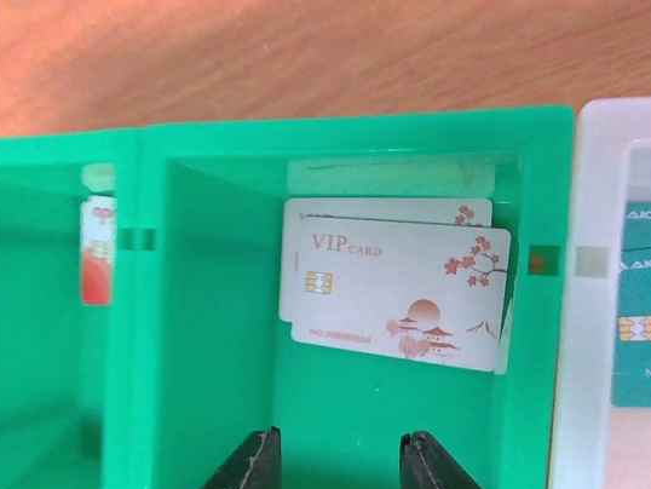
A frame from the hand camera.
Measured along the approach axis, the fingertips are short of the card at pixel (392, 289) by 102 mm.
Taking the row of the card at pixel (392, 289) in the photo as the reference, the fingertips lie below it.
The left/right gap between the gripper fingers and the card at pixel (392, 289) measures 21 mm right.
